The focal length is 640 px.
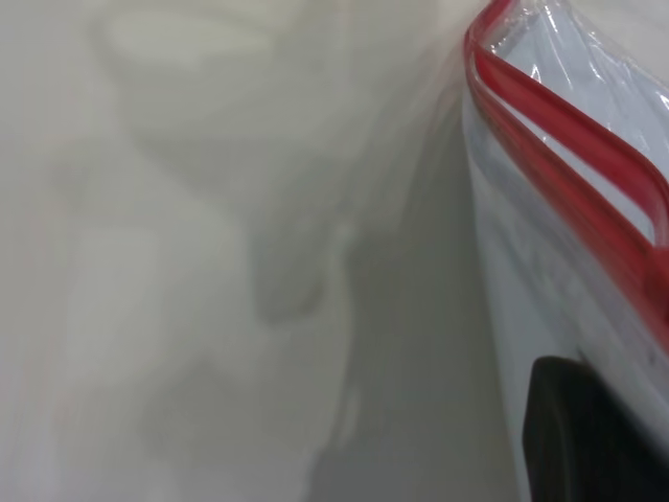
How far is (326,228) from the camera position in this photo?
0.24 metres

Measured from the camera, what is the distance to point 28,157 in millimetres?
217

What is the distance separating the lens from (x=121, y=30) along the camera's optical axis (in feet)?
0.83

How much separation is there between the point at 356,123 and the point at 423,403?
11.9 cm

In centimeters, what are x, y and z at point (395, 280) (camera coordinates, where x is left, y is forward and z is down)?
(-2.0, 23.7, 0.8)

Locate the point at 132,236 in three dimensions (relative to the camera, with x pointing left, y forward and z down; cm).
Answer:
(6.9, 21.3, -0.7)

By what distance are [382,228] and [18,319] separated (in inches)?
5.02

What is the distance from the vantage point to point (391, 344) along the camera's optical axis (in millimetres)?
224

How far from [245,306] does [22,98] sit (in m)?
0.11

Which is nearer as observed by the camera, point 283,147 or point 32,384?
point 32,384

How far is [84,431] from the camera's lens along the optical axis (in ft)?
0.59

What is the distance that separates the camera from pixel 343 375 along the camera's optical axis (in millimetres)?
214

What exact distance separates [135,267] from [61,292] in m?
0.02

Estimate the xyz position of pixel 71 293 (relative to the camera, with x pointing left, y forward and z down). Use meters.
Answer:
(0.083, 0.198, 0.011)

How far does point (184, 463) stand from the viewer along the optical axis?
0.18 m

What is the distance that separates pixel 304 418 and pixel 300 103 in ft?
0.43

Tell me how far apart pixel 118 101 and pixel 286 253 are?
0.277ft

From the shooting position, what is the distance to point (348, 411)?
0.21 m

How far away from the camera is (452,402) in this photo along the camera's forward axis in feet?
0.73
